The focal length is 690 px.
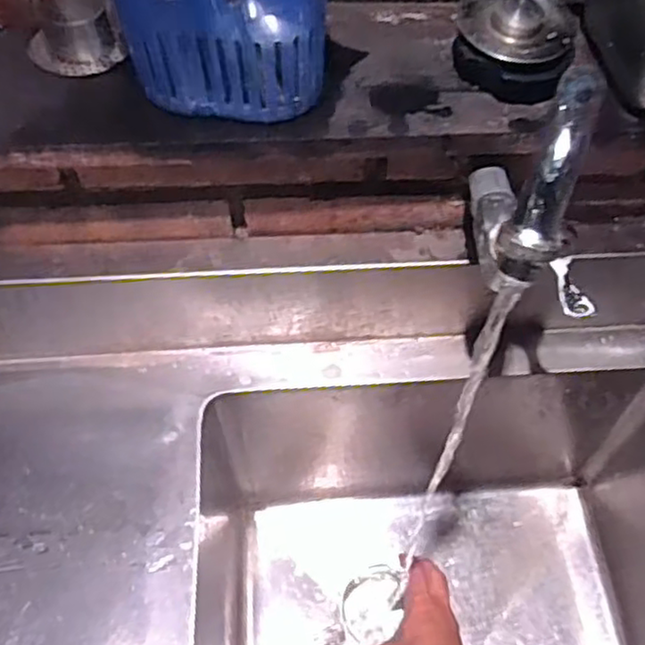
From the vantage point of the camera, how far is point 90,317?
0.61m

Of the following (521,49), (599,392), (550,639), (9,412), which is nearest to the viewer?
(521,49)

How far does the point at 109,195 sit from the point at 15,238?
0.300ft

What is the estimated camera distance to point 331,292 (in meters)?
0.60

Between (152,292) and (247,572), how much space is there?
15.22 inches

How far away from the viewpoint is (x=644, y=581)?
0.74 meters

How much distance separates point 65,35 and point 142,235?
15.2 cm

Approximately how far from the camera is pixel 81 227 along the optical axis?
1.882 ft

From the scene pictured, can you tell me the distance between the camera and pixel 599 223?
1.969 feet

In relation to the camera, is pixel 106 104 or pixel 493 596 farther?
pixel 493 596

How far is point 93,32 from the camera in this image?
50.8 centimetres

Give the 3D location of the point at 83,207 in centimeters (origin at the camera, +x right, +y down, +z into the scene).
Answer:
(-18.5, -9.0, 56.3)

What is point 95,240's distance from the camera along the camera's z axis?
1.898 feet

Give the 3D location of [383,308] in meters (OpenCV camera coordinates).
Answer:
(0.057, -0.013, 0.620)

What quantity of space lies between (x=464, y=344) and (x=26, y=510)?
407 mm

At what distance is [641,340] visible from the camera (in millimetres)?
660

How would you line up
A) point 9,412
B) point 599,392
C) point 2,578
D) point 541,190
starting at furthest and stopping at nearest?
point 599,392 > point 9,412 > point 2,578 > point 541,190

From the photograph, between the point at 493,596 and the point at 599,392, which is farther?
the point at 493,596

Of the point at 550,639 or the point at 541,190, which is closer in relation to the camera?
the point at 541,190

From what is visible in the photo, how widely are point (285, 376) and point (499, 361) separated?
20.8cm

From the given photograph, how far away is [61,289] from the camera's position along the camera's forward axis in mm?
595

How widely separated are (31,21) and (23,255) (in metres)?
0.18

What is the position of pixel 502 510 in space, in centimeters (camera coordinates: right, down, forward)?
(23.6, 24.5, 86.6)
